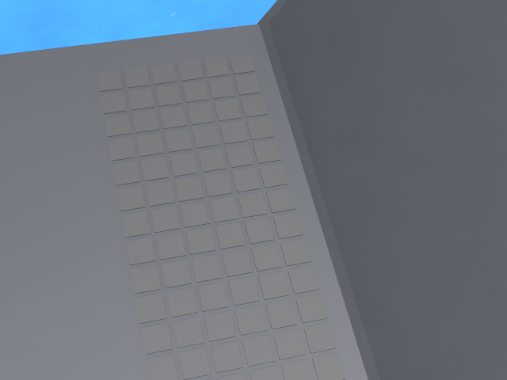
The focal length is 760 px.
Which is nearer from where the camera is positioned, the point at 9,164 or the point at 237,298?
the point at 237,298

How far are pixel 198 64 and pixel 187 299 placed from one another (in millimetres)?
179

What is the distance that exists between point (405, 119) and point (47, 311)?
23.7 cm

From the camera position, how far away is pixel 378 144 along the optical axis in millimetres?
457

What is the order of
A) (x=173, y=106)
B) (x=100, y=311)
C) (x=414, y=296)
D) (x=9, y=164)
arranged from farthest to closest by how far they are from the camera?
(x=173, y=106), (x=9, y=164), (x=100, y=311), (x=414, y=296)

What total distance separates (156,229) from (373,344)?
0.15m

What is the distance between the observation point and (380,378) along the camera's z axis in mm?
436

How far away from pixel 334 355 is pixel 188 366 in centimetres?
8.6

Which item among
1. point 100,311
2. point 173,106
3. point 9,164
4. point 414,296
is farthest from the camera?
point 173,106

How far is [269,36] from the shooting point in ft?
1.83

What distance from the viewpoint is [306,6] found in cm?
52.5

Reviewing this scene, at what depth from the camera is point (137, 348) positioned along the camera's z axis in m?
0.44

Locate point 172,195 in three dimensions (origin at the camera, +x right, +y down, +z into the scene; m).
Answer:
(-0.052, 0.004, 0.491)

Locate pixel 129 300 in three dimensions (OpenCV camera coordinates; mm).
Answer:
(-74, 66, 455)

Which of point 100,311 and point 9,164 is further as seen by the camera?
point 9,164

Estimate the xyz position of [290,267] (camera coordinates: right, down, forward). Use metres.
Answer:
(0.023, 0.048, 0.475)

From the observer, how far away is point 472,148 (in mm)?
401

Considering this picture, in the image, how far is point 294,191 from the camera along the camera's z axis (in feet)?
1.65

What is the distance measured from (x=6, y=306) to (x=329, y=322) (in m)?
0.19

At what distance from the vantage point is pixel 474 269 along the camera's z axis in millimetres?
392

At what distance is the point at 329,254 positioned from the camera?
1.581ft

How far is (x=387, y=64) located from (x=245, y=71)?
0.406 feet
